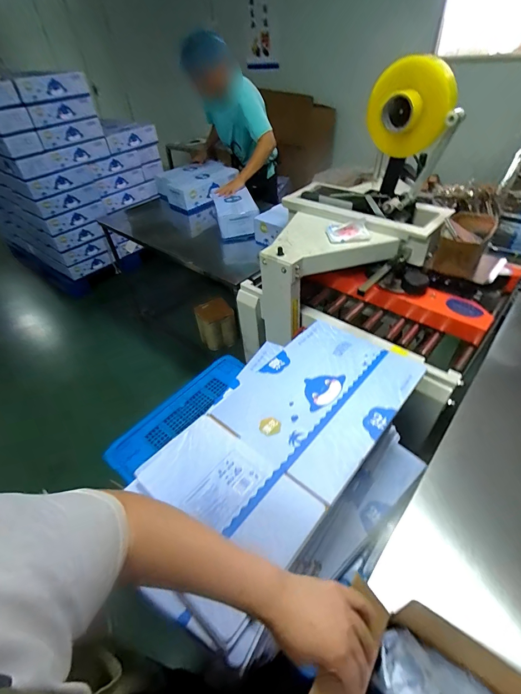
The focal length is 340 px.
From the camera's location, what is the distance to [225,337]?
246.4 centimetres

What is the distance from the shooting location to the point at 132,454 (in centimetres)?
117.8

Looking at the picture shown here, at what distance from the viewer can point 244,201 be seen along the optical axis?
2.00 metres

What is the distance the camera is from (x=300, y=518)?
1.809 ft

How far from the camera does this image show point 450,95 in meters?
0.89

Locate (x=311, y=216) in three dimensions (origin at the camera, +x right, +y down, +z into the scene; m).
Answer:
(0.189, -0.485, 1.250)

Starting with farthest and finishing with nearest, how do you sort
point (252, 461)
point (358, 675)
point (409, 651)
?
point (252, 461) → point (409, 651) → point (358, 675)

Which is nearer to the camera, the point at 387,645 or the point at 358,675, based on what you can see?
the point at 358,675

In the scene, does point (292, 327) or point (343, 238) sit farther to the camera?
point (292, 327)

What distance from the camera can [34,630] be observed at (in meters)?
0.19

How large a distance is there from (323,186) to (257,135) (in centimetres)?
98.1

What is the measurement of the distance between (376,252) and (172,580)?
1082mm

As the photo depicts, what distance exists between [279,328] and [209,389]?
1.218ft

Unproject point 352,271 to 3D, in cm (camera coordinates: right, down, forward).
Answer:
(35.7, -29.5, 130.3)

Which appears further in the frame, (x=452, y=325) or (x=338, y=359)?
(x=452, y=325)

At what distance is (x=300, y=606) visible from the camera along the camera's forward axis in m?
0.35

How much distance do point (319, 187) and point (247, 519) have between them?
135.6cm

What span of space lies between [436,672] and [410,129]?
3.953 feet

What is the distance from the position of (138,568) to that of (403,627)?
351mm

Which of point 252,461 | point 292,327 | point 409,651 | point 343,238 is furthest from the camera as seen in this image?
point 292,327

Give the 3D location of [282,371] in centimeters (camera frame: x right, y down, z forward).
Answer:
(5.5, 6.0, 83.6)

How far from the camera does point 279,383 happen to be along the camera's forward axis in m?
0.80

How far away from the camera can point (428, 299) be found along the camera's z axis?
1106 mm
